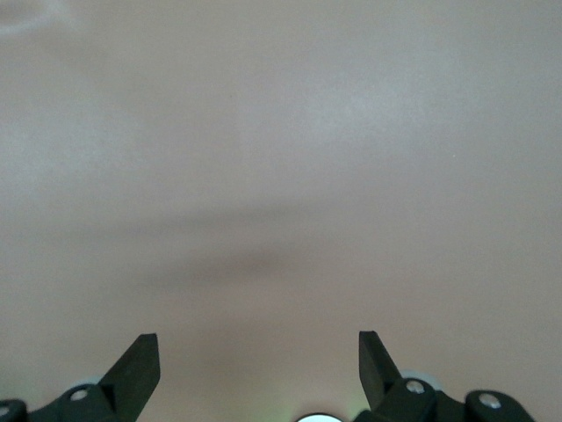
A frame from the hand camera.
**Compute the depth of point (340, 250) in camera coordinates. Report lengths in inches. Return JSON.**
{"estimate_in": 26.0}

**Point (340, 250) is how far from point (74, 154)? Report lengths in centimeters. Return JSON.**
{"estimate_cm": 56.1}

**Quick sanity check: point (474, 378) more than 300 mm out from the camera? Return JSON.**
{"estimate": true}

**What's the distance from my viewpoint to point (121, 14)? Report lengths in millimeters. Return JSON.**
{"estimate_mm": 621}

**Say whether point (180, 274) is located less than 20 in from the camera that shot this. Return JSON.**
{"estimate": false}

